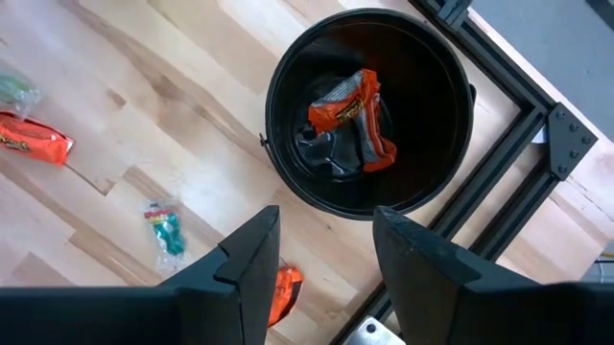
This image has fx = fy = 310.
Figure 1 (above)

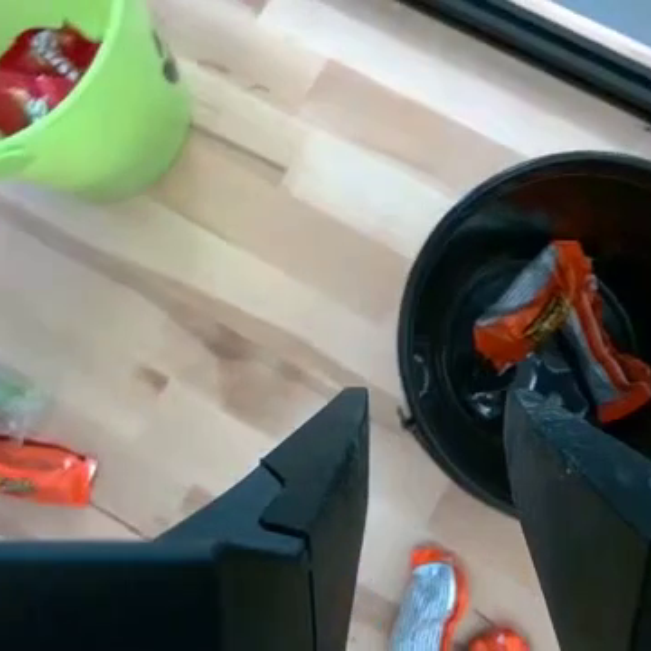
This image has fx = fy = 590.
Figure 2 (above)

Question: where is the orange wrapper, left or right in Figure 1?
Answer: left

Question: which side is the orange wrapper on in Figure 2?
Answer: left

